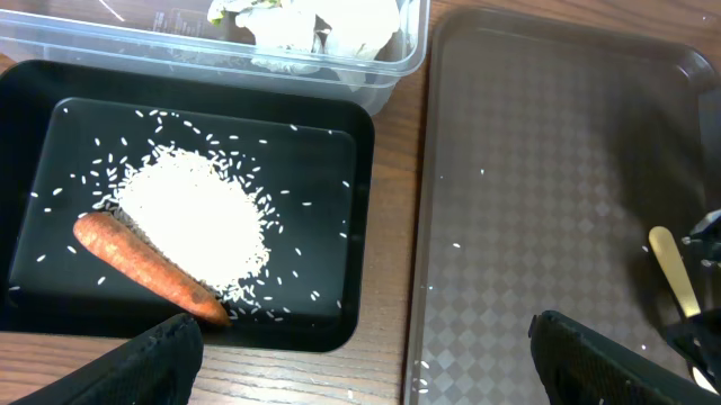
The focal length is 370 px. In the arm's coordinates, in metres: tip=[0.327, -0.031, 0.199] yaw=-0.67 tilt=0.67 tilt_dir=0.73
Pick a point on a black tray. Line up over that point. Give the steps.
Black tray: pixel (69, 105)
Where the gripper would land: (326, 295)
Offset right in the image ≈ -0.214 m
Offset up in the image ≈ 0.149 m
Image right, in the arm's axes = (cos(yaw), sin(yaw)) = (cos(-0.67), sin(-0.67)) = (0.784, -0.621)
Image up, in the arm's axes = (-sin(yaw), cos(yaw)) = (0.621, 0.784)
Move = offset right × image right + offset up × image up = -0.214 × (0.784, -0.621) + 0.149 × (0.621, 0.784) = (-0.075, 0.250) m
New position = tip + move = (0.327, -0.031) + (-0.075, 0.250) = (0.252, 0.219) m
Distance to move = √((-0.075)² + 0.250²) = 0.261 m
Lined up already (within 0.02 m)? 0.261 ≥ 0.02, so no
